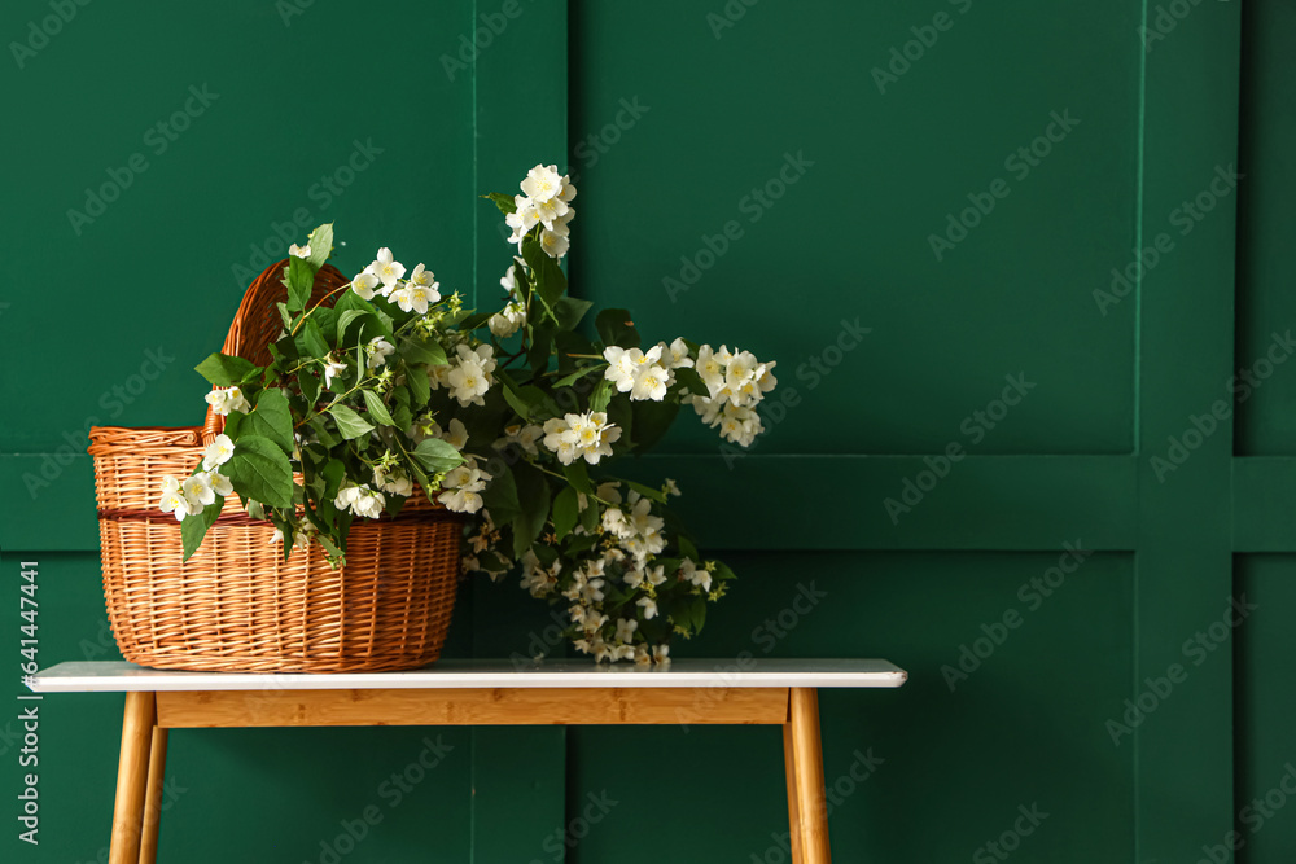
<question>Please report the distance between the lens and the basket handle. (Unit: metres) Return JSON.</question>
<answer>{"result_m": 1.72}</answer>
<question>What's the distance to the white table top from the camera position in metres? Return JSON.</question>
<answer>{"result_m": 1.62}</answer>
<question>More than 1 metre between the camera and the bouquet of flowers? Return JSON.</question>
<answer>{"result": true}</answer>
<question>Along the viewing direction, how far away is the cluster of white blossoms at (x=732, y=391) in metres? Return JSON.</question>
<answer>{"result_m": 1.70}</answer>
<question>Distance of the wicker basket from the lens in metres? Return JSON.</question>
<answer>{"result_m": 1.60}</answer>
<question>Need depth of pixel (x=948, y=648) from the camera. (Unit: metres) Return JSON.</question>
<answer>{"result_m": 1.95}</answer>
<question>Pixel (x=935, y=470) — depth in metres? Return JSON.</question>
<answer>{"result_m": 1.93}</answer>
<question>Could you work out the distance between the cluster of white blossoms at (x=732, y=391) and the white table top at (x=486, y=678) in metres? Return JSON.</question>
<answer>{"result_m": 0.43}</answer>
